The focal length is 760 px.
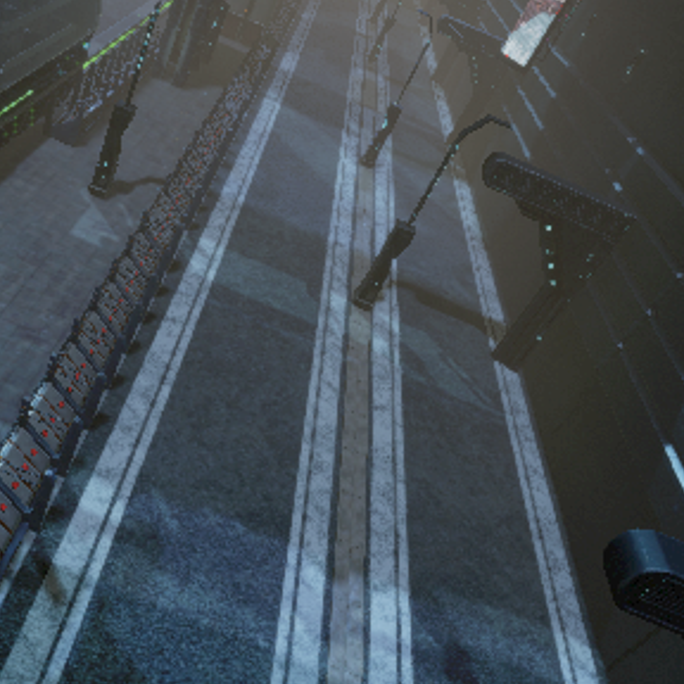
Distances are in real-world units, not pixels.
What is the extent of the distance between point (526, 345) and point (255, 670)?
1281 cm

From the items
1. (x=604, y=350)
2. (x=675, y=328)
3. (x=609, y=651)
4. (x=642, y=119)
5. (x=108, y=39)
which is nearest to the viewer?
(x=609, y=651)

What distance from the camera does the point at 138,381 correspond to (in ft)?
47.0

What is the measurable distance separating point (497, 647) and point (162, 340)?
8.42 m

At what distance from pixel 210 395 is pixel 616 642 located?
329 inches

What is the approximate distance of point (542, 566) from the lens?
15710mm

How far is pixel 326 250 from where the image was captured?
887 inches

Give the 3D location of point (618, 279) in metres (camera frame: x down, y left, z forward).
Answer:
(-1.45, -6.07, 18.87)

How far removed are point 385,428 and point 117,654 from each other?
328 inches

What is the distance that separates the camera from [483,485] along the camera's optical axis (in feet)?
55.4

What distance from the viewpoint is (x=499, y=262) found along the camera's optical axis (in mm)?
26819

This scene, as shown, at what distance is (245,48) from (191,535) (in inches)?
1165

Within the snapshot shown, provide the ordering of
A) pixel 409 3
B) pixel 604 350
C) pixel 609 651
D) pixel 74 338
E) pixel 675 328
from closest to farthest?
pixel 74 338 < pixel 609 651 < pixel 675 328 < pixel 604 350 < pixel 409 3

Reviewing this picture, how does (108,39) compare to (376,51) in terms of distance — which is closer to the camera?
(108,39)

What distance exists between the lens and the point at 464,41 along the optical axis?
34221 millimetres

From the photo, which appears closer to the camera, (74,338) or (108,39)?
(74,338)

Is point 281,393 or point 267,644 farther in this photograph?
point 281,393

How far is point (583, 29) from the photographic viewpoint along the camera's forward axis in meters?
28.8

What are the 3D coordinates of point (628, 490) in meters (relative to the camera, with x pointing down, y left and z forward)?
(2.81, -5.21, 15.72)

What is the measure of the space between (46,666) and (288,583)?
419cm

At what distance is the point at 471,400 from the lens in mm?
19480

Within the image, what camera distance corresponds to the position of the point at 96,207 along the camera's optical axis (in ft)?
61.1

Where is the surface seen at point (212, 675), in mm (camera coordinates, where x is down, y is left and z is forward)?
(4617, 1842, 10379)
